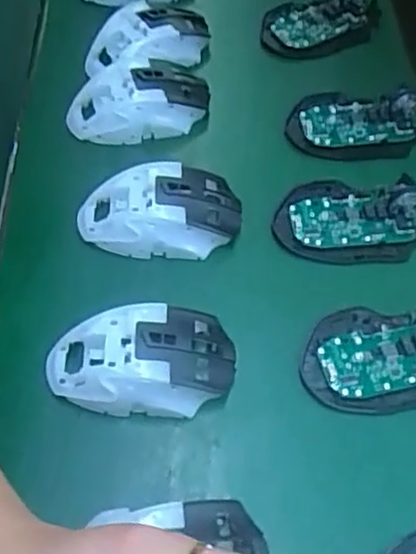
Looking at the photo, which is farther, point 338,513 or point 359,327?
point 359,327

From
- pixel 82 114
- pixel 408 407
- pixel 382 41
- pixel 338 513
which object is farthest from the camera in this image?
pixel 382 41

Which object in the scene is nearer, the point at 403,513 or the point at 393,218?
the point at 403,513

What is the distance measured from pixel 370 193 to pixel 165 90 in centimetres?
18.1

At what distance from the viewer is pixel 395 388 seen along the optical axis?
425 mm

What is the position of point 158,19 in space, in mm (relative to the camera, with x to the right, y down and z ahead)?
(-43, -224, 570)

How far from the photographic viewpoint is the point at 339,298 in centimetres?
46.1

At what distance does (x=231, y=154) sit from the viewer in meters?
0.544

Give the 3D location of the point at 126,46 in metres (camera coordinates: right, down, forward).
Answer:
(-0.071, -0.199, 0.567)

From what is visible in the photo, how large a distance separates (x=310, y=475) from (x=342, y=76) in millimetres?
355

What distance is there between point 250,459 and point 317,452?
0.041 m

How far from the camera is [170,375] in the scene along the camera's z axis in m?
0.396

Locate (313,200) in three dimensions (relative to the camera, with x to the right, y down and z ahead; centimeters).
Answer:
(8.0, -5.8, 49.9)

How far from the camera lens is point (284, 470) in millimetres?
396

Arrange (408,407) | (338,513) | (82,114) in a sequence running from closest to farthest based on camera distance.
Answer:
(338,513) < (408,407) < (82,114)

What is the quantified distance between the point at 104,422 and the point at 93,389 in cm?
2.6

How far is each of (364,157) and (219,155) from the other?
119 millimetres

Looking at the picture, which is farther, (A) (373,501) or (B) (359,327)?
(B) (359,327)

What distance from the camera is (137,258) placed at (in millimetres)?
478

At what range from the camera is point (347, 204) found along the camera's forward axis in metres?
0.497

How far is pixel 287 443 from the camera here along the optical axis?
405 millimetres

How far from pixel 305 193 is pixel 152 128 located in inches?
5.28

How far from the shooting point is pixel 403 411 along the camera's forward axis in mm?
420
